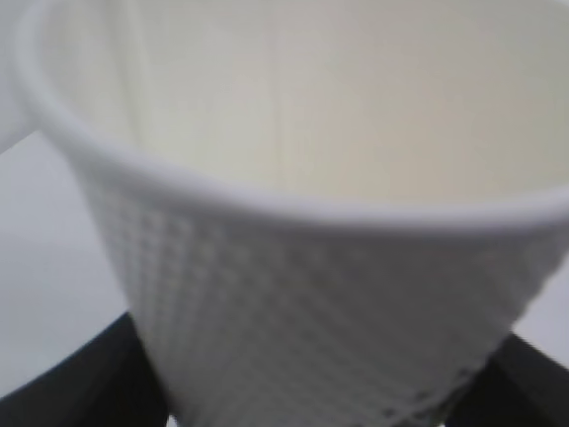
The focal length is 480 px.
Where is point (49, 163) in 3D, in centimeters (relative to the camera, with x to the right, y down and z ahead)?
(-22.9, -4.9, 48.1)

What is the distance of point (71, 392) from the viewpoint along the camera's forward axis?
3.00 inches

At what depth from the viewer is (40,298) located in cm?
34.0

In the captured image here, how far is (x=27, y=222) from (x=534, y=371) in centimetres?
41.3

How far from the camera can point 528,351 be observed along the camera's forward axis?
0.286 feet

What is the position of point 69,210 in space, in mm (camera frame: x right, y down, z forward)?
(-183, -3, 421)

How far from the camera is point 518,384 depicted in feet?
0.253

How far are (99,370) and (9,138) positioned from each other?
52.3cm

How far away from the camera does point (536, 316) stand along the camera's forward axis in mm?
319

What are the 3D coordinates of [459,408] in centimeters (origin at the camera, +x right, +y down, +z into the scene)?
(3.5, 3.9, 9.8)

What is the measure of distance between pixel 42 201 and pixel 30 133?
5.63 inches

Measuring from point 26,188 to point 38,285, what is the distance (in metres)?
0.136

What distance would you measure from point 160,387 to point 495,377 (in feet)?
0.215

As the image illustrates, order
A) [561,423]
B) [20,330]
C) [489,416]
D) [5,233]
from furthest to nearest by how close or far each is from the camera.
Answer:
1. [5,233]
2. [20,330]
3. [489,416]
4. [561,423]

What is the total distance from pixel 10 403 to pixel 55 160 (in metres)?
0.459

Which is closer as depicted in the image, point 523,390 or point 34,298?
point 523,390

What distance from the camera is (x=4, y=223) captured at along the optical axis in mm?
407

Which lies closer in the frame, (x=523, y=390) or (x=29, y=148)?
(x=523, y=390)

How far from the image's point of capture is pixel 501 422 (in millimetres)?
82

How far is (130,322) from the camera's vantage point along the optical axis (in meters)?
0.100

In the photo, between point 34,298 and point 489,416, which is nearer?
point 489,416

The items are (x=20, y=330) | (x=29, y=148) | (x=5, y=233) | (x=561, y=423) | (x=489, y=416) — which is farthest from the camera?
(x=29, y=148)

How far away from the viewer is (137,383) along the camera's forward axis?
0.304 ft
